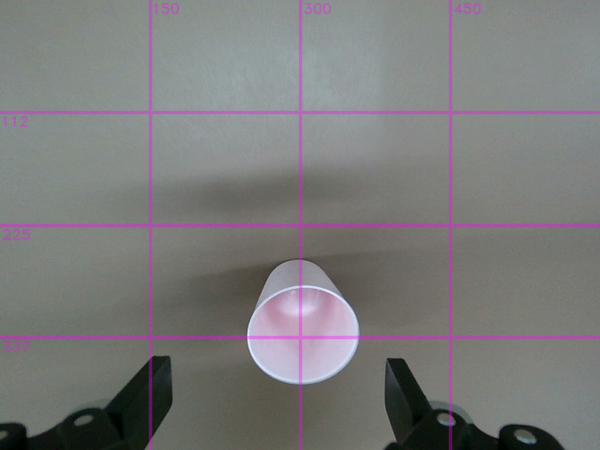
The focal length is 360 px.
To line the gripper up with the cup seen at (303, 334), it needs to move 1 cm to the right.
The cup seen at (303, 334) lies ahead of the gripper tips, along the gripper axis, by 14 cm.
